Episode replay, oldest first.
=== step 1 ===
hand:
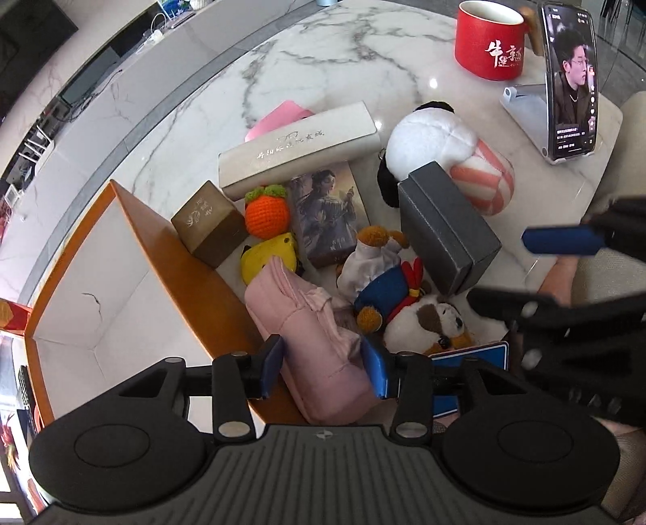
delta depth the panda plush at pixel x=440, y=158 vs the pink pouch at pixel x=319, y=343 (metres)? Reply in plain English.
The panda plush at pixel x=440, y=158 is 0.053 metres farther back.
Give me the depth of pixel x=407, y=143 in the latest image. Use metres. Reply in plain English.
Roughly 0.208 metres.
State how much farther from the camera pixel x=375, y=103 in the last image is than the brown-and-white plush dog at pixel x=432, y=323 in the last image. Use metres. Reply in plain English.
Just about 0.147 metres.
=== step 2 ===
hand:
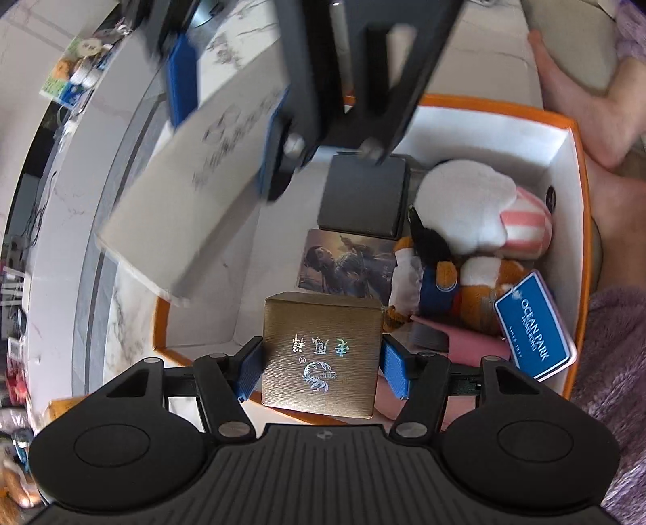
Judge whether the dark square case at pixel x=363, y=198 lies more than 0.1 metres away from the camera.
yes
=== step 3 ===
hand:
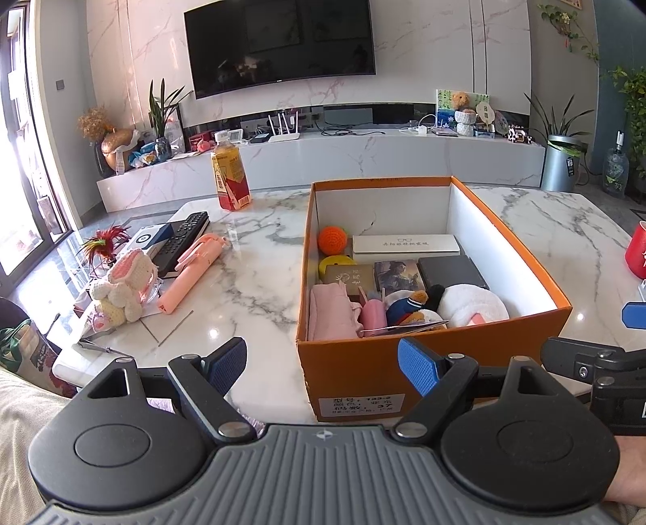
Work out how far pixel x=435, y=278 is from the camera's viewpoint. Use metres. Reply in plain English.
Approximately 0.358 metres.
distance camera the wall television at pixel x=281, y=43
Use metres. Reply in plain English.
Its depth is about 1.503 metres.
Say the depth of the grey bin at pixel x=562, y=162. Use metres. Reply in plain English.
1.381 metres or so.
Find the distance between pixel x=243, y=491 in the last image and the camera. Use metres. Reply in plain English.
Pixel x=243, y=491 in the last image sits about 0.042 metres away.
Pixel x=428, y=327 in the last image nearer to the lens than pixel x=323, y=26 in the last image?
yes
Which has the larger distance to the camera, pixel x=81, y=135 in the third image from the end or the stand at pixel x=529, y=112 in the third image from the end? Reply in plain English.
Pixel x=81, y=135 in the third image from the end lies farther out.
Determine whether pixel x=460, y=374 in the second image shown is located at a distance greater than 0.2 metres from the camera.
no
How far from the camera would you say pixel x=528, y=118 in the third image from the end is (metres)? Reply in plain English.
Roughly 0.243 metres.
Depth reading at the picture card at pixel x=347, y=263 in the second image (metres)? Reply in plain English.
I'd estimate 0.282 metres.
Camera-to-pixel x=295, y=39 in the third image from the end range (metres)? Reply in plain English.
Roughly 0.418 metres.
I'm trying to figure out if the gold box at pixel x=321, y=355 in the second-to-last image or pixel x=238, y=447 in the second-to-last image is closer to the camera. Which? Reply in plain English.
It looks like pixel x=238, y=447 in the second-to-last image is nearer.
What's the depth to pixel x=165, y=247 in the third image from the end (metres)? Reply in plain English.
About 0.213 metres from the camera.
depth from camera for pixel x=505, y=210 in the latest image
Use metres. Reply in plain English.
Approximately 0.570 metres.
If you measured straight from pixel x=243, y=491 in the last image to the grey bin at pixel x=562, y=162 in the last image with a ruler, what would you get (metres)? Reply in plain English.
Best guess: 2.162 metres.
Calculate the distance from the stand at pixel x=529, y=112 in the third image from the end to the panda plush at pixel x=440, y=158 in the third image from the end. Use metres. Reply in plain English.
~0.182 metres
